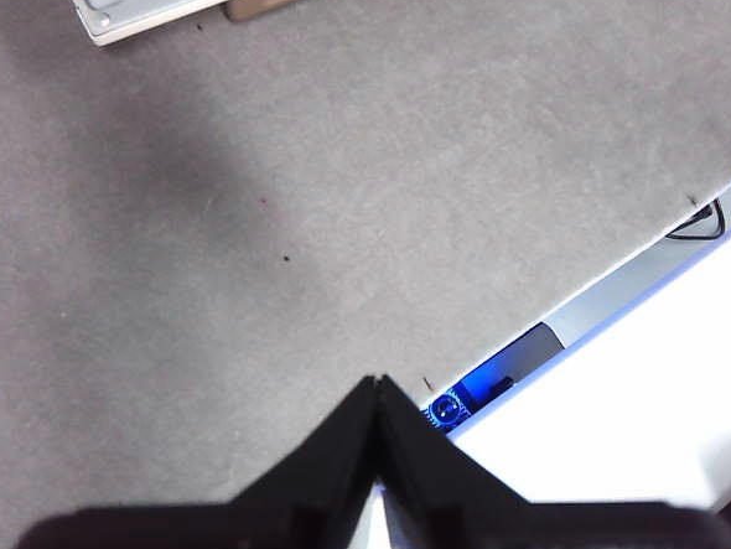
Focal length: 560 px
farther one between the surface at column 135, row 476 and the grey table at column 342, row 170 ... grey table at column 342, row 170
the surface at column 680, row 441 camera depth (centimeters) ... 33.9
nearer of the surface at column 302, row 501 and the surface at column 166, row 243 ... surface at column 302, row 501
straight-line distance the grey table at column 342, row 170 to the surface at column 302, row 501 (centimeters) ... 27.4
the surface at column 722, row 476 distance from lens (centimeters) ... 33.9
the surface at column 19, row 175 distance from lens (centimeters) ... 30.8
